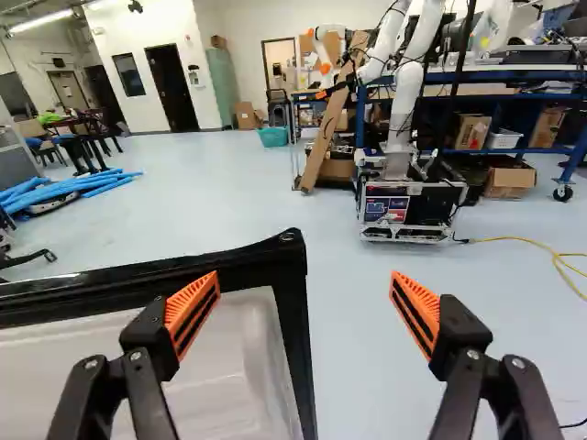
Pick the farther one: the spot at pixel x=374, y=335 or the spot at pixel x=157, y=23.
the spot at pixel x=157, y=23
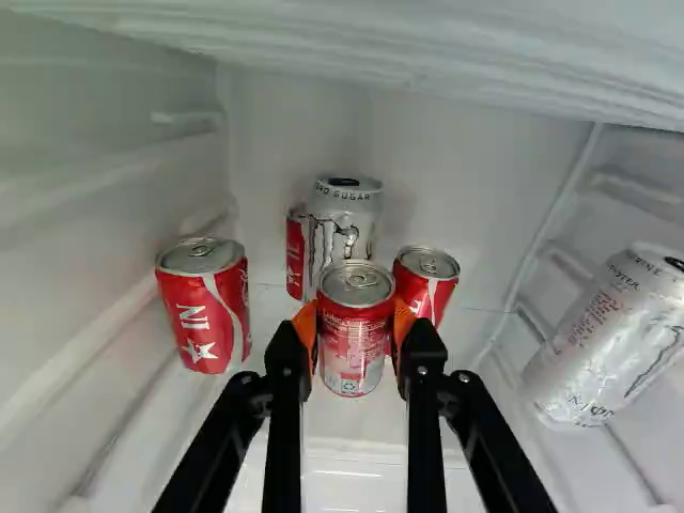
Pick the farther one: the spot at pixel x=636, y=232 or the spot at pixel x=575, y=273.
the spot at pixel x=575, y=273
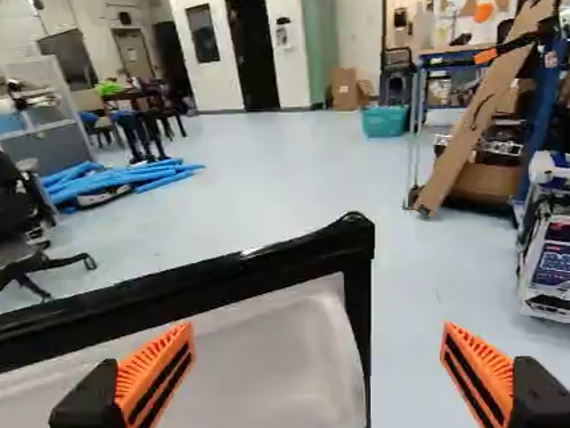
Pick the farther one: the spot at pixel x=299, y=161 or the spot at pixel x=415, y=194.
the spot at pixel x=299, y=161
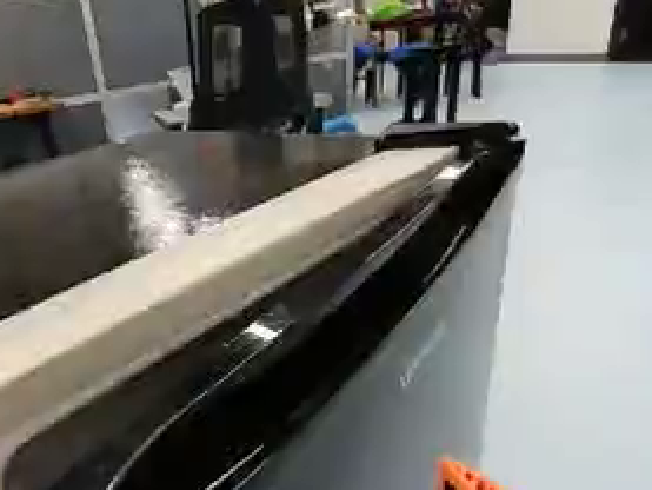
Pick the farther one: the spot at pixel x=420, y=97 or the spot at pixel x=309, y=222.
the spot at pixel x=420, y=97
